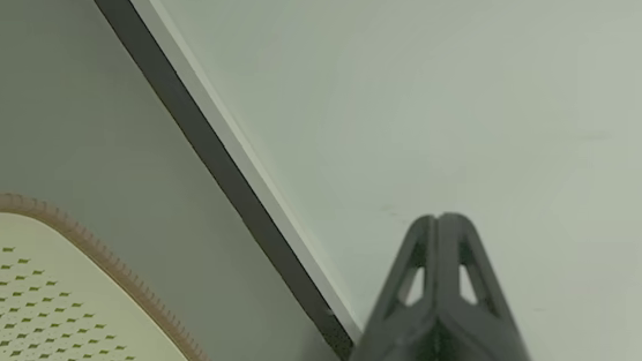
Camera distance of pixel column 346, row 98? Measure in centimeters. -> about 66.1 centimeters
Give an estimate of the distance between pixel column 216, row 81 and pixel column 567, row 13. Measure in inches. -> about 15.4 inches
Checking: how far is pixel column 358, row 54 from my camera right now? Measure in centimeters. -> about 62.6 centimeters
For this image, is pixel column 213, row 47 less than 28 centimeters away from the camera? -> nope
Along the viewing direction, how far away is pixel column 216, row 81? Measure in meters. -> about 0.681 meters
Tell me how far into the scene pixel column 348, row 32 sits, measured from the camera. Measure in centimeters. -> about 61.4 centimeters
